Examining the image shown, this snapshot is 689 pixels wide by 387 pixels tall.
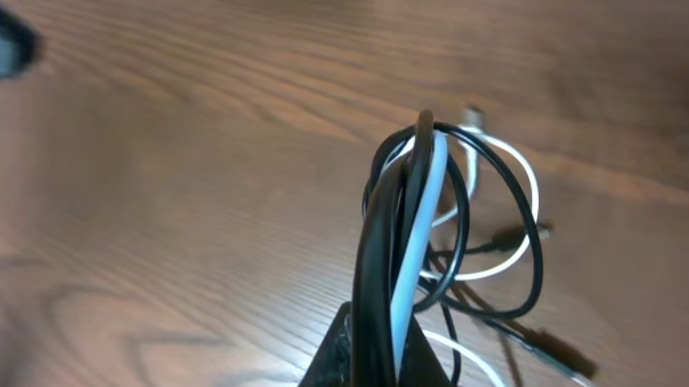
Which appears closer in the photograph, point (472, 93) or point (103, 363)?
point (472, 93)

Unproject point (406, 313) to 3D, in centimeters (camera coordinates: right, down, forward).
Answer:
(1.2, 2.4, 8.6)

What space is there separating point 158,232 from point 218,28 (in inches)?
7.50

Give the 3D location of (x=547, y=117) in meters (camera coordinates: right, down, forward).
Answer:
(0.138, -0.051, 0.285)

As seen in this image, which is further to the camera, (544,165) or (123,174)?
(123,174)

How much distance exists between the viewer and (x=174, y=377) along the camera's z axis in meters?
0.365

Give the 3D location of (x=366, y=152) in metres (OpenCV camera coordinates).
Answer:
(0.017, -0.031, 0.329)

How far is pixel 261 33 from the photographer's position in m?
0.377

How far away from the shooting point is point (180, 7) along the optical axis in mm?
414

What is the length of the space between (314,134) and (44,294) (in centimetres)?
31.5

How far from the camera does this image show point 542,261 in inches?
10.83

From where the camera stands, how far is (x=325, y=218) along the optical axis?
1.097ft

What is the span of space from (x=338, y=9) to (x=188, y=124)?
0.166m

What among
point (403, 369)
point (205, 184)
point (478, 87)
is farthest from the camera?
point (205, 184)

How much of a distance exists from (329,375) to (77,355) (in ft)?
1.423

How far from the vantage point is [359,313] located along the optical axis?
0.080m

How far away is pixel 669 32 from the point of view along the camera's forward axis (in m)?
0.265

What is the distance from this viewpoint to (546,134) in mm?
284

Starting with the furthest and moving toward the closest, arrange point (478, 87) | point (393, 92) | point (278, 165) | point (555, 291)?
point (278, 165)
point (393, 92)
point (478, 87)
point (555, 291)

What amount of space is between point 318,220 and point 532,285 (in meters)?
0.160

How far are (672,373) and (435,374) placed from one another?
26.5cm

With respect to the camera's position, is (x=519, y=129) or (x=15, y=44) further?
(x=519, y=129)

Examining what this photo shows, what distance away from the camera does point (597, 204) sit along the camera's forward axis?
0.880 ft
